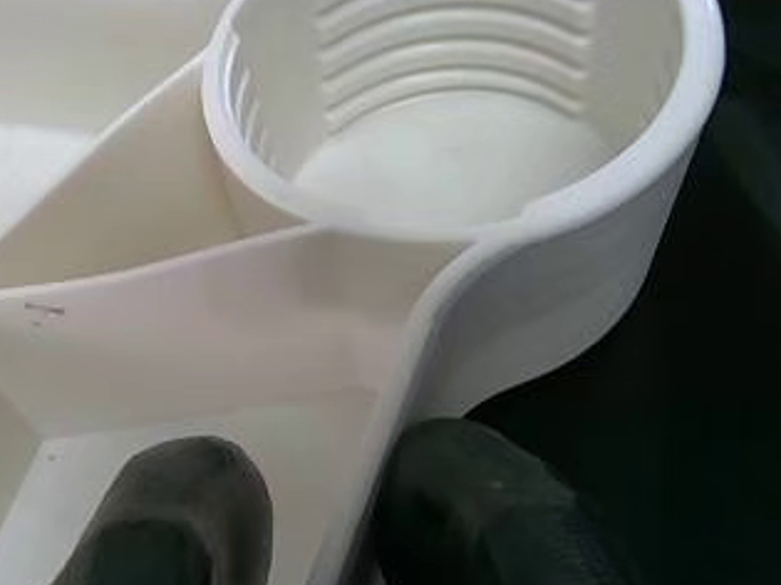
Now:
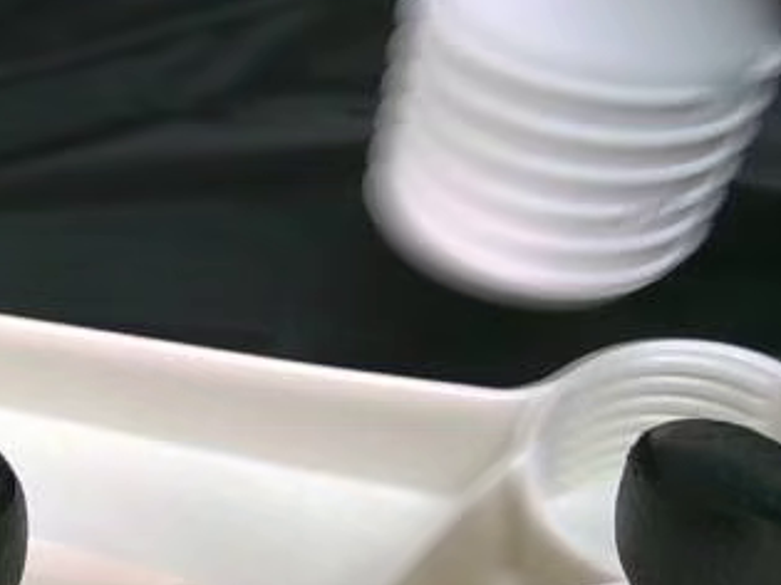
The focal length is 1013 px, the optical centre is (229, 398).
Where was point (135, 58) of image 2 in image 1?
out of view
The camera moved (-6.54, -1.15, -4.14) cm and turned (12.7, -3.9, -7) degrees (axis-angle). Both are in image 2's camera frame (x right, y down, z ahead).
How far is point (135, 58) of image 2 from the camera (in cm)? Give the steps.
Match in image 1: out of view, so can't triangulate
Depth ≈ 36.2 cm
